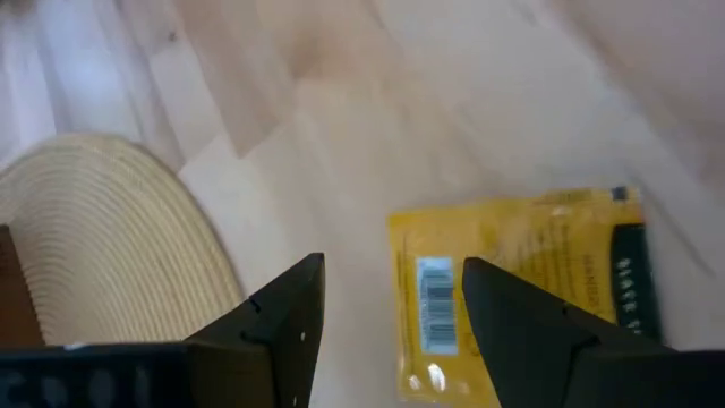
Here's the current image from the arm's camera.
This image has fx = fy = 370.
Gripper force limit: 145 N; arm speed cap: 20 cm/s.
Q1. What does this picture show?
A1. It shows my black gripper fingers above a pale wooden surface with a yellow packet and a round beige woven mat.

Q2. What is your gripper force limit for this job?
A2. My gripper force limit is 145 N.

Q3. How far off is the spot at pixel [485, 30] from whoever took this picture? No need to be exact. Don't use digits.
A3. thirteen centimetres

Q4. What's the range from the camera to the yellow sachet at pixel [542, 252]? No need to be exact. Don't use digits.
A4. eleven centimetres

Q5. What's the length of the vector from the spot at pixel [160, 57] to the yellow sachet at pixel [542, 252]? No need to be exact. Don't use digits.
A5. twenty-two centimetres

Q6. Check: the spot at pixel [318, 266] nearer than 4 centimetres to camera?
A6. nope

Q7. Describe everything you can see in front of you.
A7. A yellow packet with a barcode and a dark end lies on a pale wooden surface, partly behind one of my black gripper fingers. On the left is a round, beige woven mat with something brown at the edge of the view. Both of my gripper fingers are visible at the bottom.

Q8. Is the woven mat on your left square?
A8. No, it's round.

